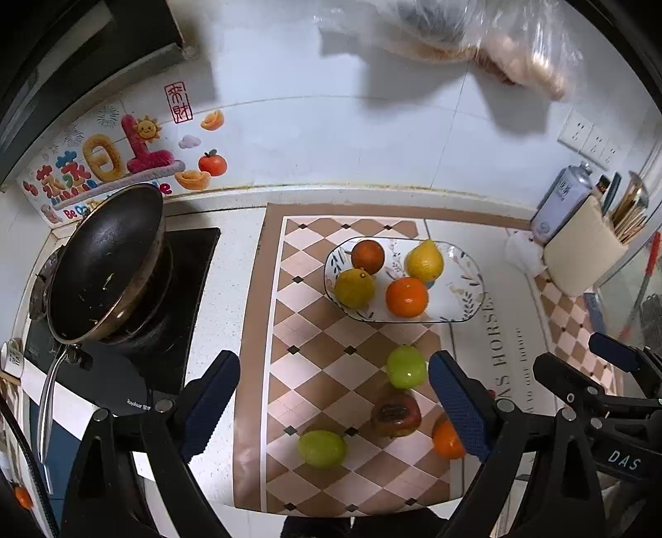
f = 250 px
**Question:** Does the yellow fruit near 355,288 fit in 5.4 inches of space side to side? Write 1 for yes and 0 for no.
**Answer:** 1

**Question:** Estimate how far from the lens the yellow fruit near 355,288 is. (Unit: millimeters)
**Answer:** about 353 millimeters

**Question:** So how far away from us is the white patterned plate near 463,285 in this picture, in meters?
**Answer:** about 0.415 meters

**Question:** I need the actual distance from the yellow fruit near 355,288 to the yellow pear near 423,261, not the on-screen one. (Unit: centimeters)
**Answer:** about 12.0 centimeters

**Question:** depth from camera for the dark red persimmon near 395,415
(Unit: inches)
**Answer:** about 10.5 inches

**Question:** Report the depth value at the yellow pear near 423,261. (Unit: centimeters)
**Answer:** about 37.7 centimeters

